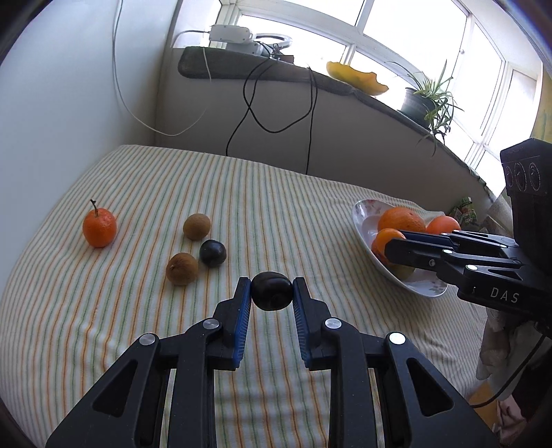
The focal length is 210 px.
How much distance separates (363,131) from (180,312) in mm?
576

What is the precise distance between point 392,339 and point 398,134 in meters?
0.628

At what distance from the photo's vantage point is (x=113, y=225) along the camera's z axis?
0.520 feet

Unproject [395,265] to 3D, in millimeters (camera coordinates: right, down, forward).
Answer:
(145, 43, 217)

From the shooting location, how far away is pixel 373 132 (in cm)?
49.4

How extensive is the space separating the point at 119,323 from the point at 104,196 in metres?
0.165

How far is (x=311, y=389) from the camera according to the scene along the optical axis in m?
0.119

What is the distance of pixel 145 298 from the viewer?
0.138 metres

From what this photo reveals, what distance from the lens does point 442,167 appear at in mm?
565

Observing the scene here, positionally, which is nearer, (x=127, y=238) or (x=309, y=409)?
(x=309, y=409)

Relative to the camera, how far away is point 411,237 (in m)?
0.146

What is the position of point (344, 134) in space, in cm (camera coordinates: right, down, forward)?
(19.4, -25.2, 49.9)

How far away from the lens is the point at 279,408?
105 mm

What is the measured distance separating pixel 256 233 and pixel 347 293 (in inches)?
4.50

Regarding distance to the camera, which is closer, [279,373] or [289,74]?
[279,373]

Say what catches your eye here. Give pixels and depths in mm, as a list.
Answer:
- dark plum (271, 290): 107 mm
- potted plant (426, 100): 406 mm
- plate (366, 221): 276 mm
- striped cloth (276, 213): 259 mm
- stemmed tangerine (99, 224): 143 mm
- yellow dish (356, 77): 402 mm

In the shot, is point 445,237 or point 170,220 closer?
point 445,237

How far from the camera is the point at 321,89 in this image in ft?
1.360
